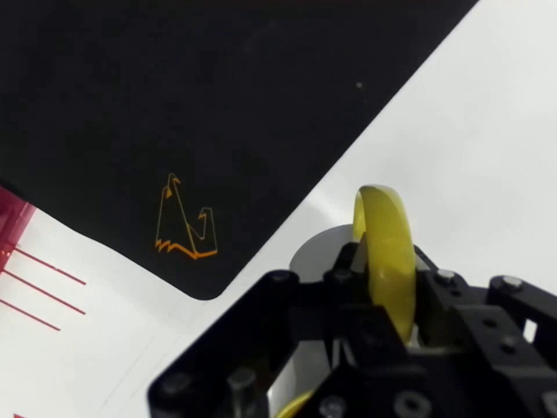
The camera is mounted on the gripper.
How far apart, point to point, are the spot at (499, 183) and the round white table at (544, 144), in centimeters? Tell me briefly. Looks like 3.3 centimetres.
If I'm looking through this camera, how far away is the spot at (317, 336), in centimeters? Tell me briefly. Estimated at 12.2 centimetres.
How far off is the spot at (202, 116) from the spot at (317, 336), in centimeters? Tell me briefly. roughly 16.7 centimetres
